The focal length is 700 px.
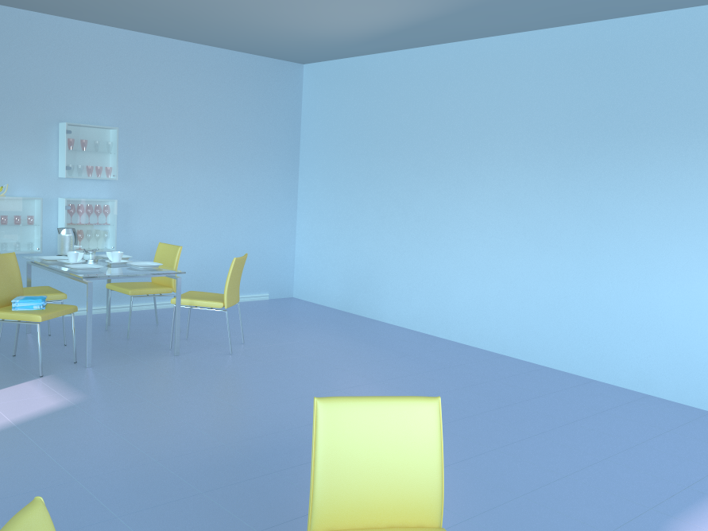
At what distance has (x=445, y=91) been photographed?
599 centimetres

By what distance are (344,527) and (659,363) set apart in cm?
339

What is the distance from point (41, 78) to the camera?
18.6 feet

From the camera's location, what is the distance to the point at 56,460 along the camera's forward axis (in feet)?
9.96

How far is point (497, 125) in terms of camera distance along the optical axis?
219 inches

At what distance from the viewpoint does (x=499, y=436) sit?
12.0 feet

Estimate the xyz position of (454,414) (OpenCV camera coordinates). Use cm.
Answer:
(57, 84, 399)

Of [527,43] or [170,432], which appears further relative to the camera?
[527,43]

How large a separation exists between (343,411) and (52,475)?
1.68 meters

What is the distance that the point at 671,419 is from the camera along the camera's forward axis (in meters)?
4.14

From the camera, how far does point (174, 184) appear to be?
6.60 m

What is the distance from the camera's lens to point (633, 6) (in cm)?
460

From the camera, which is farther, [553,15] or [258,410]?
[553,15]

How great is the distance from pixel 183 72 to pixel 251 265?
6.64ft

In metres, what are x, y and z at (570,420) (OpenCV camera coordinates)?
(1.22, 0.87, 4.00)

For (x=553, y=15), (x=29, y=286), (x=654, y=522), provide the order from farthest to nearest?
(x=29, y=286) > (x=553, y=15) > (x=654, y=522)

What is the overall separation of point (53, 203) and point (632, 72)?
4598mm

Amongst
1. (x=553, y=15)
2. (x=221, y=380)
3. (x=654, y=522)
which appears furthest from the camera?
(x=553, y=15)

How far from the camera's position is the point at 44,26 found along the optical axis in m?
5.65

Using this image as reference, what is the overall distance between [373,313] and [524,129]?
7.48 ft

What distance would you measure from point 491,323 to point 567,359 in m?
0.72

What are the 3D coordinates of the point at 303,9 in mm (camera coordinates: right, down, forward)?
(-363, -1854, 5078)

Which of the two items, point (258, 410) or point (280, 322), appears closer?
point (258, 410)
